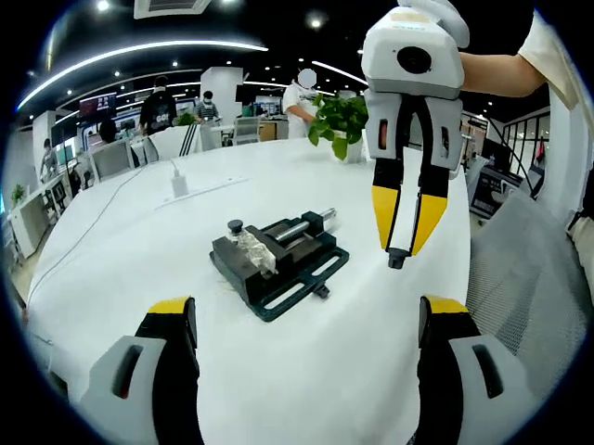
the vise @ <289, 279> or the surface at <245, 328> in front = The surface at <245, 328>.
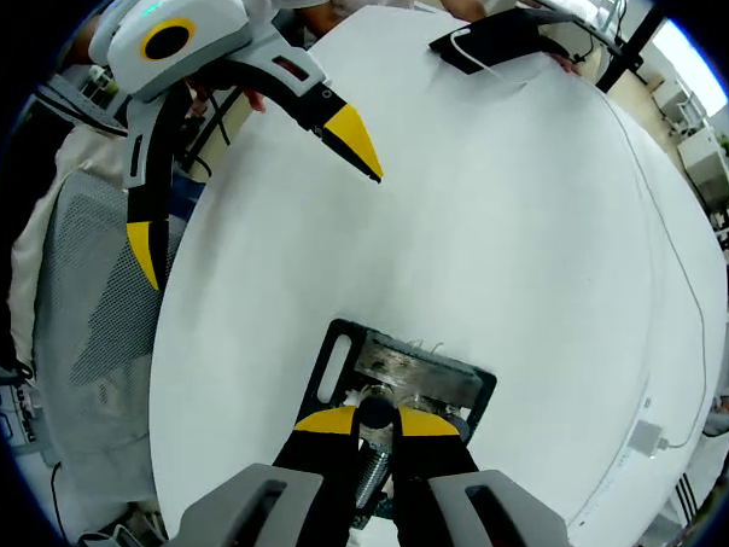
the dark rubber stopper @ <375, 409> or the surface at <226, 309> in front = The dark rubber stopper @ <375, 409>.
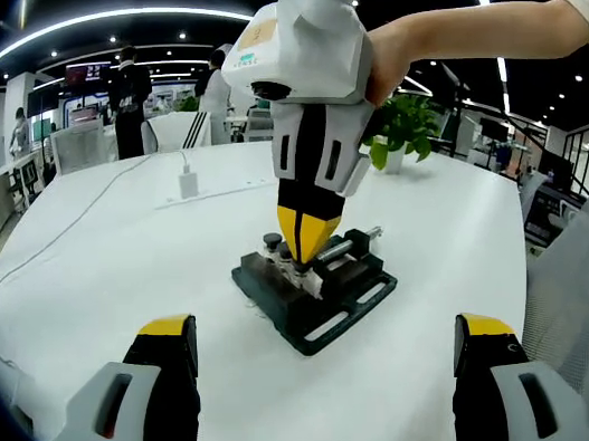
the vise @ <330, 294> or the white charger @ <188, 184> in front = The vise.
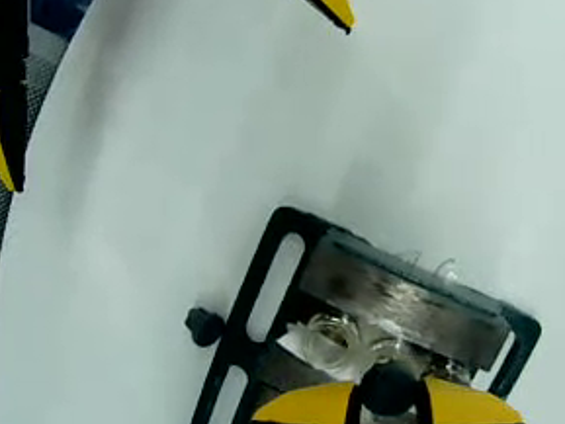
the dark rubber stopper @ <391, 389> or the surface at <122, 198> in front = The dark rubber stopper @ <391, 389>.
